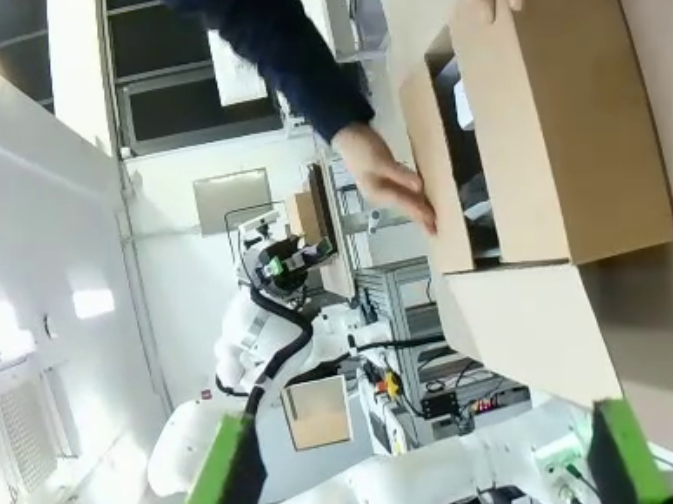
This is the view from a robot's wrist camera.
Between the spot at 138,198 and the spot at 573,42, the one that comes first in depth is the spot at 573,42.
The box near 557,126 appears at a camera distance of 0.4 m.
Measured in 3D, the distance from the spot at 133,77 to the box near 557,126 is 5.4 m.
When the spot at 133,77 and the spot at 463,391 are compared by distance to the camera, the closer is the spot at 463,391.
Between the spot at 618,494 and the spot at 73,278, the one that comes first in depth is the spot at 618,494.
The z-distance from the camera to the spot at 65,244 is 3.6 m.
The estimated distance from the spot at 73,278 to the spot at 65,244 is 0.2 m.
A string stretched from the spot at 463,391 to the spot at 138,198 would measure 3.8 m.
